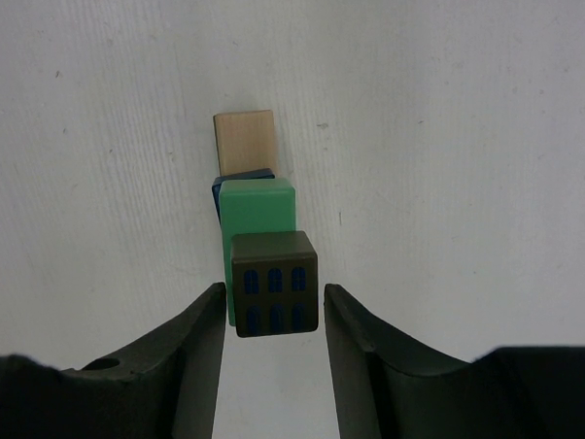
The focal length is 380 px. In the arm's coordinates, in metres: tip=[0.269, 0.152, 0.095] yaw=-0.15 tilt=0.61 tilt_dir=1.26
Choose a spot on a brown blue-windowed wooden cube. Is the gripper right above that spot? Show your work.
Brown blue-windowed wooden cube: at (272, 264)
Spot straight below the gripper: (278, 282)
Gap right in the picture ≈ -0.004 m
Gap up in the picture ≈ 0.015 m
Picture right, in the arm's axes = (cos(yaw), sin(yaw)) = (cos(-0.15), sin(-0.15)) = (0.989, -0.149)
Picture up, in the arm's axes = (-sin(yaw), cos(yaw)) = (0.149, 0.989)
Move = gap right · picture right + gap up · picture up = -0.004 · (0.989, -0.149) + 0.015 · (0.149, 0.989) = (-0.002, 0.015) m
New position = tip + move = (0.269, 0.152) + (-0.002, 0.015) = (0.267, 0.167) m
Distance to move = √((-0.002)² + 0.015²) = 0.015 m
Lined up (within 0.02 m)? 0.015 < 0.02, so yes
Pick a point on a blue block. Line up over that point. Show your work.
Blue block: at (268, 171)
Spot straight below the gripper: (278, 282)
Gap right in the picture ≈ 0.001 m
Gap up in the picture ≈ 0.036 m
Picture right, in the arm's axes = (cos(yaw), sin(yaw)) = (cos(-0.15), sin(-0.15)) = (0.989, -0.149)
Picture up, in the arm's axes = (-sin(yaw), cos(yaw)) = (0.149, 0.989)
Move = gap right · picture right + gap up · picture up = 0.001 · (0.989, -0.149) + 0.036 · (0.149, 0.989) = (0.006, 0.035) m
New position = tip + move = (0.269, 0.152) + (0.006, 0.035) = (0.275, 0.187) m
Distance to move = √(0.006² + 0.035²) = 0.036 m
Lined up to begin with (within 0.02 m)? 0.036 ≥ 0.02, so no
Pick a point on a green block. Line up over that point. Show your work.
Green block: at (256, 206)
Spot straight below the gripper: (278, 282)
Gap right in the picture ≈ -0.008 m
Gap up in the picture ≈ 0.029 m
Picture right, in the arm's axes = (cos(yaw), sin(yaw)) = (cos(-0.15), sin(-0.15)) = (0.989, -0.149)
Picture up, in the arm's axes = (-sin(yaw), cos(yaw)) = (0.149, 0.989)
Move = gap right · picture right + gap up · picture up = -0.008 · (0.989, -0.149) + 0.029 · (0.149, 0.989) = (-0.004, 0.030) m
New position = tip + move = (0.269, 0.152) + (-0.004, 0.030) = (0.265, 0.182) m
Distance to move = √((-0.004)² + 0.030²) = 0.030 m
Lined up to begin with (within 0.02 m)? 0.030 ≥ 0.02, so no
